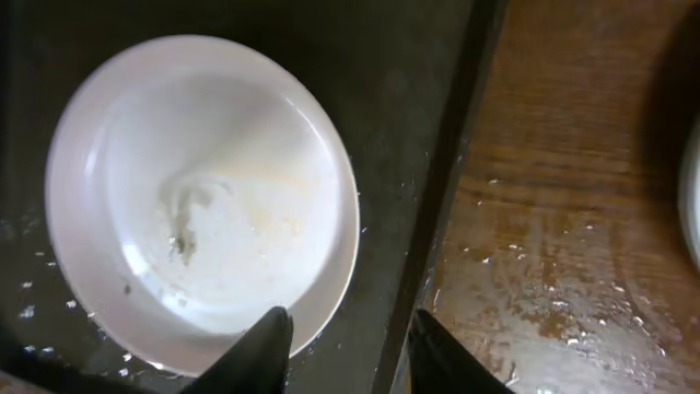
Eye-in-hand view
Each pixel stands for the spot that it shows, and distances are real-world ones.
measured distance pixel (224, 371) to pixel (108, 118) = 21 centimeters
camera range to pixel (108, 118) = 21 centimeters
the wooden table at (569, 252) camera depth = 18 centimeters
